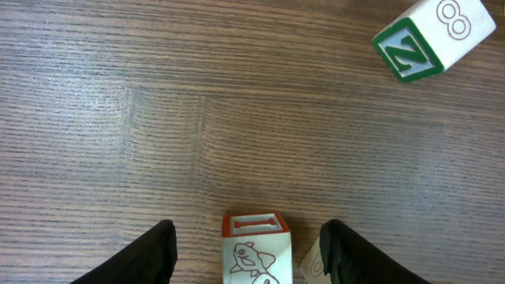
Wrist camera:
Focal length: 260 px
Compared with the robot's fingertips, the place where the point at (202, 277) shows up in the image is lower.
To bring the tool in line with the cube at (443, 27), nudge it right.
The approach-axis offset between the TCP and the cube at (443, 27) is 5.3cm.
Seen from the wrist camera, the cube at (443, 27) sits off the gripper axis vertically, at 6.9cm up.
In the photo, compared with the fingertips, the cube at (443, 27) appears higher.
